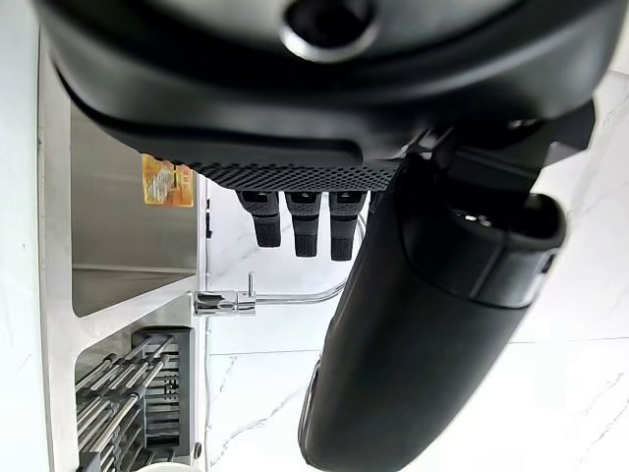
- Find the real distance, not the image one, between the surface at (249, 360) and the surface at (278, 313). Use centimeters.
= 11.5
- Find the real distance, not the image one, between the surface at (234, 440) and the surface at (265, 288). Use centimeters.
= 32.6
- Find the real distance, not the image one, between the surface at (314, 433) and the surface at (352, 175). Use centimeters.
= 8.2
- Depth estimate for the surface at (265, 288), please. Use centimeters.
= 64.2
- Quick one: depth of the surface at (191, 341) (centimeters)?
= 47.5
